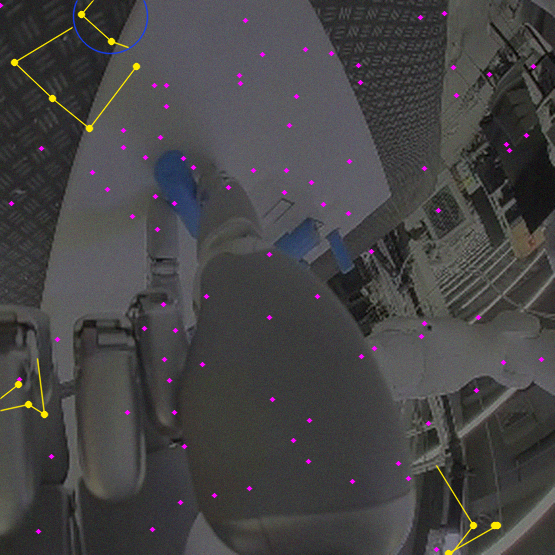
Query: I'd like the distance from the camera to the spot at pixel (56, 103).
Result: 2.2 inches.
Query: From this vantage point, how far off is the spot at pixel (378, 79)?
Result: 5.6 inches.
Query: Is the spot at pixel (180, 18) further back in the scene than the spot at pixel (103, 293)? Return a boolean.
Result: False
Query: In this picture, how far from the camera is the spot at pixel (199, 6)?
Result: 2.5 inches.
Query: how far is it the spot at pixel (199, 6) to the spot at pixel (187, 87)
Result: 1.0 inches.
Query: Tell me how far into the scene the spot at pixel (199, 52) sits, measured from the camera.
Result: 3.0 inches.
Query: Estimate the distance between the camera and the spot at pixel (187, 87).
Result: 3.3 inches.
